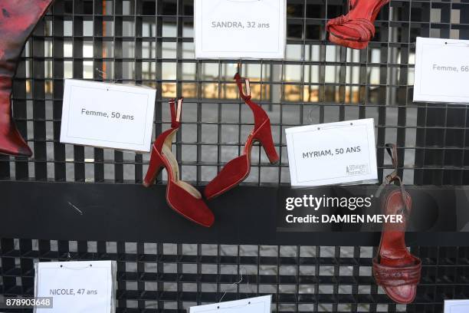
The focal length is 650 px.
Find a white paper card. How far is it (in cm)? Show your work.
Pixel: (107, 115)
Opposite edges: (62, 110), (152, 120)
Size in the image = sqrt((152 - 62)**2 + (120 - 110)**2) = 91 px
True size ~ 20.6 cm
Distance = focal length * true size / size in the image = 650 * 20.6 / 91 = 147.1 cm
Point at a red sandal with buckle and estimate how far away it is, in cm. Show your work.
Pixel: (394, 242)
Opposite edges: (391, 144), (398, 302)
Size in the image = sqrt((398 - 391)**2 + (302 - 144)**2) = 158 px
True size ~ 35.7 cm
Distance = focal length * true size / size in the image = 650 * 35.7 / 158 = 146.9 cm
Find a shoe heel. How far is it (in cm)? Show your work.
Pixel: (267, 142)
Opposite edges: (262, 125), (273, 163)
Size in the image = sqrt((273 - 262)**2 + (163 - 125)**2) = 40 px
True size ~ 8.9 cm
Distance = focal length * true size / size in the image = 650 * 8.9 / 40 = 144.6 cm
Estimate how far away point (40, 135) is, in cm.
152.1
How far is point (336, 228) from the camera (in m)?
1.492
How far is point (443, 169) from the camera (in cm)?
153.4
